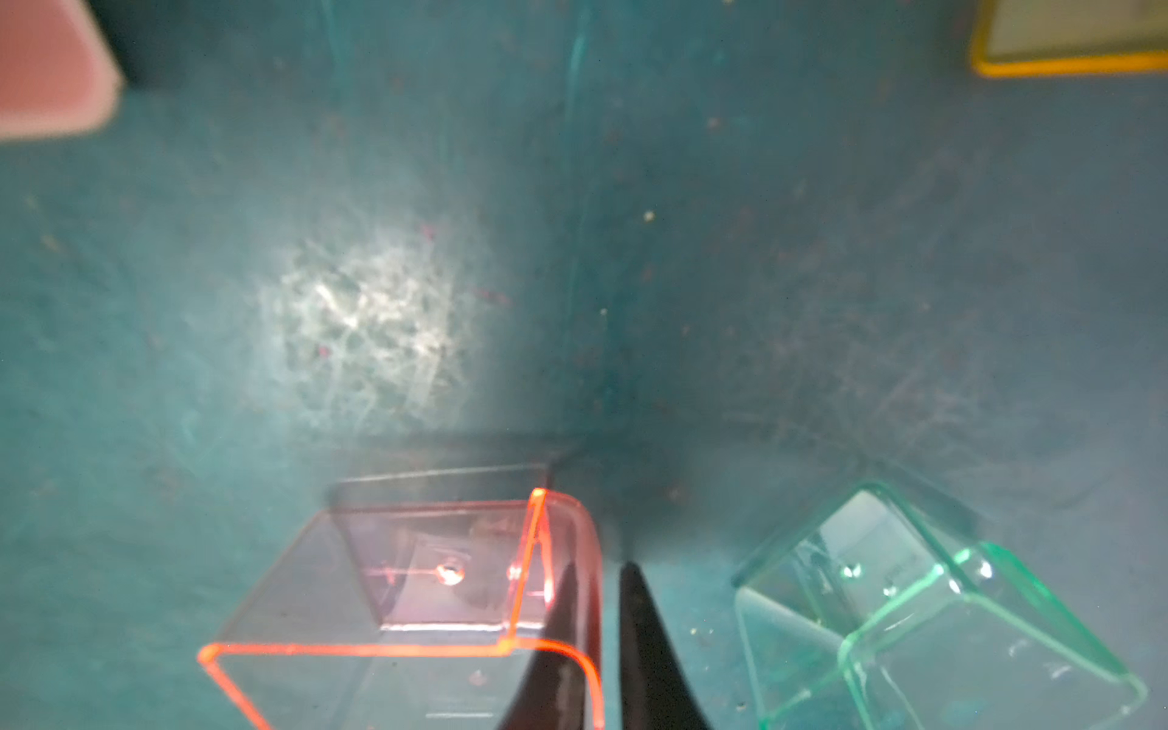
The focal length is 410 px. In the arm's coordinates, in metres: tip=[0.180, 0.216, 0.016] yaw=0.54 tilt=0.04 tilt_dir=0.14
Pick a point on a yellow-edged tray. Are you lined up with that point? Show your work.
Yellow-edged tray: pixel (1069, 38)
Where the gripper would land: (596, 565)
Gap right in the image ≈ 0.062 m
Gap up in the image ≈ 0.099 m
Image right, in the arm's axes = (cos(yaw), sin(yaw)) = (cos(0.54), sin(0.54)) = (0.858, 0.514)
Image up, in the arm's axes = (-sin(yaw), cos(yaw)) = (-0.514, 0.858)
Move = gap right · image right + gap up · image up = 0.062 · (0.858, 0.514) + 0.099 · (-0.514, 0.858) = (0.002, 0.117) m
New position = tip + move = (0.180, 0.216) + (0.002, 0.117) = (0.182, 0.333) m
Distance to move = √(0.002² + 0.117²) = 0.117 m
Lined up (within 0.02 m)? 0.117 ≥ 0.02, so no
